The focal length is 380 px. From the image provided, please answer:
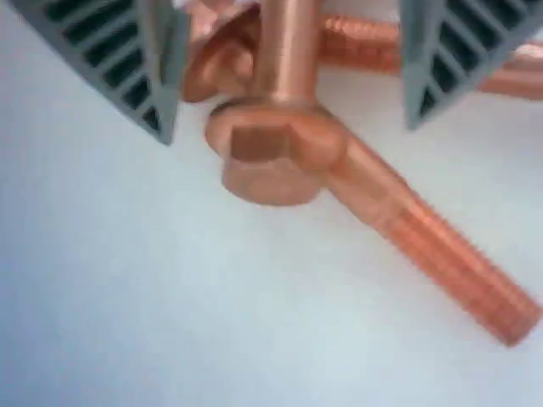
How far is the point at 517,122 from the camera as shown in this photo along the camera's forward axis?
0.136 metres

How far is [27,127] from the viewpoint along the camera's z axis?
0.513 ft

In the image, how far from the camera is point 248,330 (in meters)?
0.162

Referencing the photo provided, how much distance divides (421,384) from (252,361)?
71 millimetres

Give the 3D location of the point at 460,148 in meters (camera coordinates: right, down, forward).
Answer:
(0.069, -0.020, 0.140)

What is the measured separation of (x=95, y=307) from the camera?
0.553ft

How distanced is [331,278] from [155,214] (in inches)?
2.98

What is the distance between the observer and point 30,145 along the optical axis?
15.8cm

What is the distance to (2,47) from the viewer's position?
150mm

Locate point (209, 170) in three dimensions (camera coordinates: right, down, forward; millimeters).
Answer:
(-24, -14, 151)

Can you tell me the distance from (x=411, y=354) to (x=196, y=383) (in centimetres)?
9.3

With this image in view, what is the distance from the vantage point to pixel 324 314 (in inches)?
6.20

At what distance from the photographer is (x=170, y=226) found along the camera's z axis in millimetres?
157

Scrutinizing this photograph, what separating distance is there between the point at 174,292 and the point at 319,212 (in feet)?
0.230
